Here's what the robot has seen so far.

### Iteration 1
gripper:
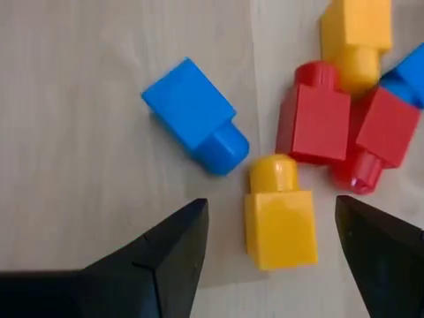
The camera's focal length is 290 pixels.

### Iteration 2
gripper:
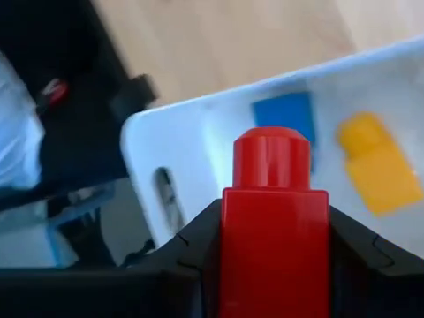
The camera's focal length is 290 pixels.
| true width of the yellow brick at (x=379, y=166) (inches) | 1.3 |
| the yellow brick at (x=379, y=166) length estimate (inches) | 2.5 |
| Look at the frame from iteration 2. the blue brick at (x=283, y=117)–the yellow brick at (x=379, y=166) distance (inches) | 2.8 |
